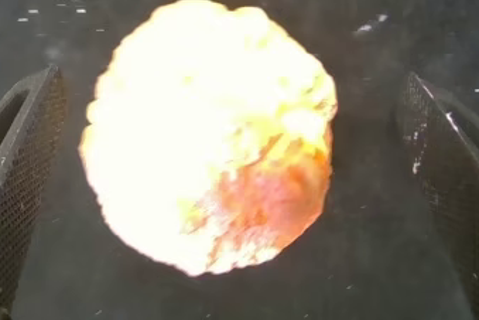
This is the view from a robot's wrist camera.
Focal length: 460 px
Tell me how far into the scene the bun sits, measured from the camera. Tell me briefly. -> I'd estimate 11.1 centimetres.
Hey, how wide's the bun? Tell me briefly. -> roughly 6.8 centimetres
